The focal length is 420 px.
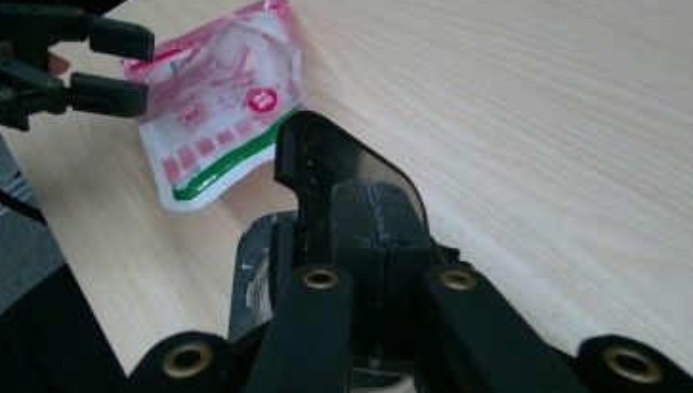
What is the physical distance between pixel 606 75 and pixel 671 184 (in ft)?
0.301

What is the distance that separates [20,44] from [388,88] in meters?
0.245

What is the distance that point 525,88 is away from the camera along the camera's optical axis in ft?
0.990

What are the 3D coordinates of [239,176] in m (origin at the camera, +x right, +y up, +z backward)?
(-0.058, 0.011, -0.220)

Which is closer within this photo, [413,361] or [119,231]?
[413,361]

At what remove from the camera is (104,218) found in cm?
29.9

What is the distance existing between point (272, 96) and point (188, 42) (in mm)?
168

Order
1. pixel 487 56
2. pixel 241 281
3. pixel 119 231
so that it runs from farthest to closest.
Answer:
pixel 487 56
pixel 119 231
pixel 241 281

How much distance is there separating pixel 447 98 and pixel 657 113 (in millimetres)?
133

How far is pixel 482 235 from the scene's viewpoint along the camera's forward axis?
0.825 feet

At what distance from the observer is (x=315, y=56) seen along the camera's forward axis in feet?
1.152

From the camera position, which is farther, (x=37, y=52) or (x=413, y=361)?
(x=37, y=52)

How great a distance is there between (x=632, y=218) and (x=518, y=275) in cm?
7.6

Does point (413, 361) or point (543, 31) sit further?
point (543, 31)

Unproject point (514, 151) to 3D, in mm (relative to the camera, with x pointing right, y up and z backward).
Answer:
(110, 30, -277)

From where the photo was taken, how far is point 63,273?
38.1 cm

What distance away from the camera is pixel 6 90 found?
8.05 inches

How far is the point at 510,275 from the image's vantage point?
0.237 m

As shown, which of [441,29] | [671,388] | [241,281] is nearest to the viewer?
[671,388]

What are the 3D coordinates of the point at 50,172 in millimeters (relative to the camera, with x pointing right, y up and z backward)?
(-245, 20, -330)

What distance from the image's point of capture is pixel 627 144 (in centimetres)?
26.8

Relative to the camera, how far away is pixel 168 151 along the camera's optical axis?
251 mm

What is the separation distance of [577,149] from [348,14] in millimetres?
224
